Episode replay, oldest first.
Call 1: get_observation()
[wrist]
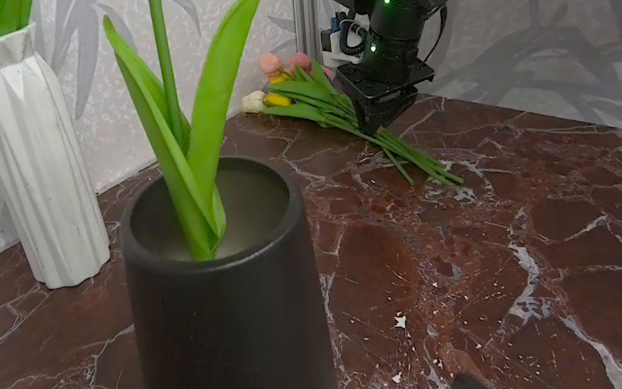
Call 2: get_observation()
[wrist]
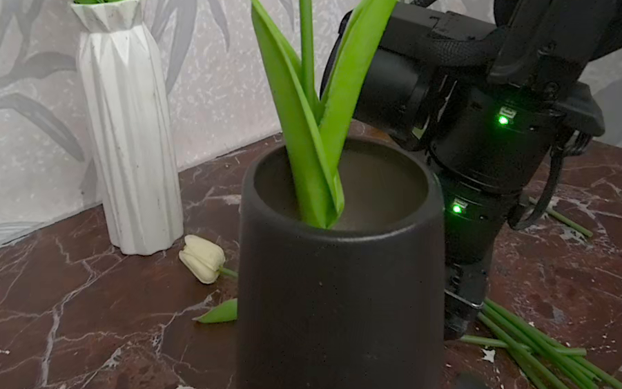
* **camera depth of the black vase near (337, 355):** 16.2 cm
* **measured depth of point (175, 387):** 35.2 cm
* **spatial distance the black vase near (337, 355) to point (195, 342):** 25.8 cm
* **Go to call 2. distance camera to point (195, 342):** 38.8 cm
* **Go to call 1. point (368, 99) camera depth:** 55.2 cm
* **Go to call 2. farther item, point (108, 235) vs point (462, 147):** Point (108, 235)
